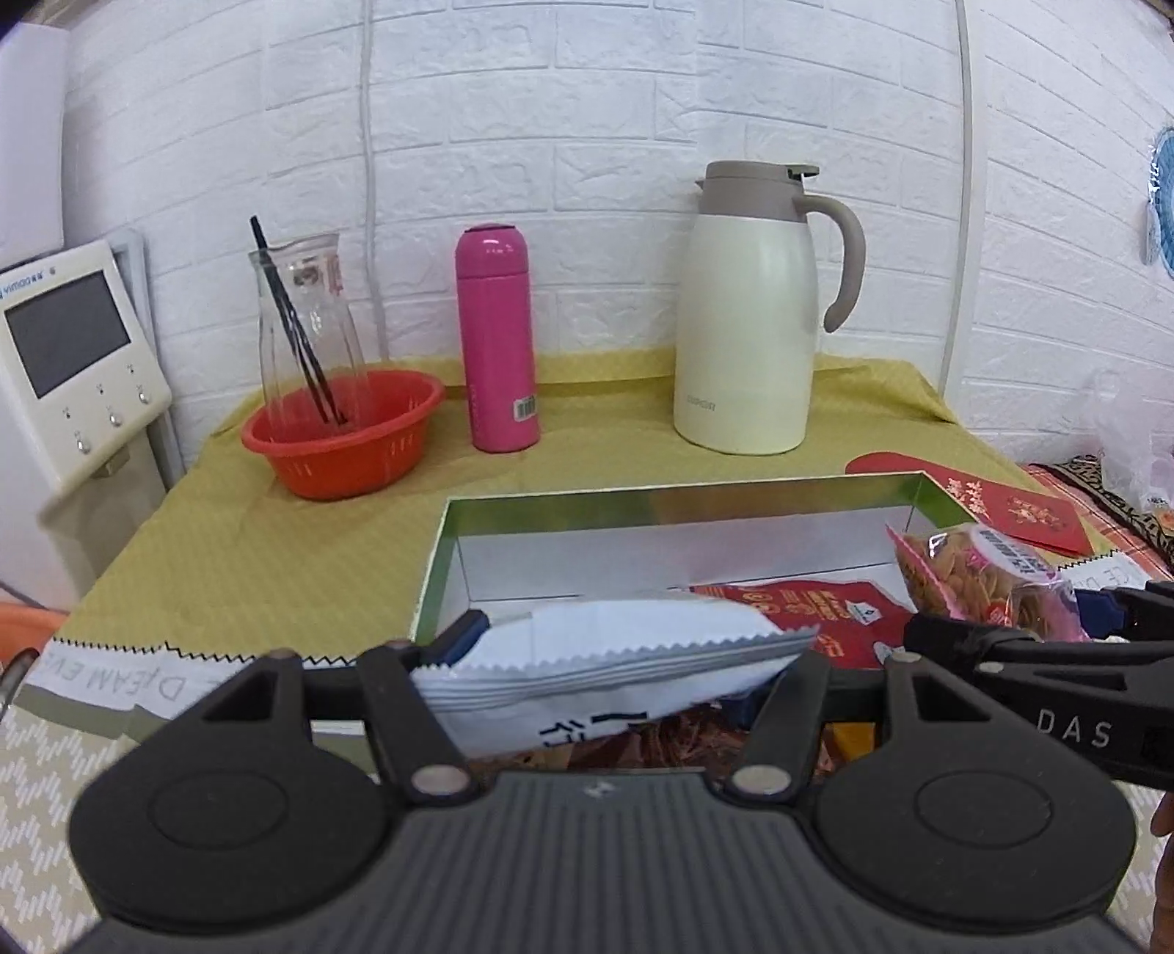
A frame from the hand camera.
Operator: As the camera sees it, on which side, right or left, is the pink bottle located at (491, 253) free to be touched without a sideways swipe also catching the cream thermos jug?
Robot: left
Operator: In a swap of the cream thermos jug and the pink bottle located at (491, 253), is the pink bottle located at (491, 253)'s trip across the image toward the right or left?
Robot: right
